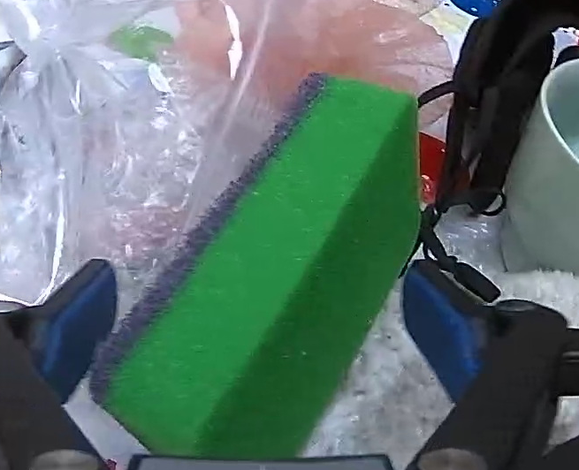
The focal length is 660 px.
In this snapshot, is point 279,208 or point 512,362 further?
point 279,208

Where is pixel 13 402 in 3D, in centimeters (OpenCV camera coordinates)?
(-3.2, 2.1, 7.3)

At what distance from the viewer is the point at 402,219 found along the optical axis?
0.581 ft

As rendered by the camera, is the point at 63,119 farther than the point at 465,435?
Yes

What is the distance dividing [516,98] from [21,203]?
0.169 meters

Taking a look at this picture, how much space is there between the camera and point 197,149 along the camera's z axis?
0.186 meters

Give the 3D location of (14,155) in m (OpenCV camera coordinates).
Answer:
(-0.087, -0.023, 0.196)

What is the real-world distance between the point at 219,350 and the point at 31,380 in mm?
53

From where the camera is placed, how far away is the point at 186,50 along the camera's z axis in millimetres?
196

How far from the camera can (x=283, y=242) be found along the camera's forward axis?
141mm

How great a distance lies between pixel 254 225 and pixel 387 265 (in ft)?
0.149

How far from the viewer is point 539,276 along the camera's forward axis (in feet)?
0.661

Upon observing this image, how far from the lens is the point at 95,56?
207 mm

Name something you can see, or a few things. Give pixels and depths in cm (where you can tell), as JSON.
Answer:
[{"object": "green sponge", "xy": [275, 259], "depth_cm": 13.9}, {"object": "clear plastic bag", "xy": [108, 108]}]

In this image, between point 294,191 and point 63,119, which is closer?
point 294,191

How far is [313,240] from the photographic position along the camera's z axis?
0.463 feet

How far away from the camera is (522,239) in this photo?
0.227m

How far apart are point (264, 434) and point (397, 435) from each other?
2.56 inches
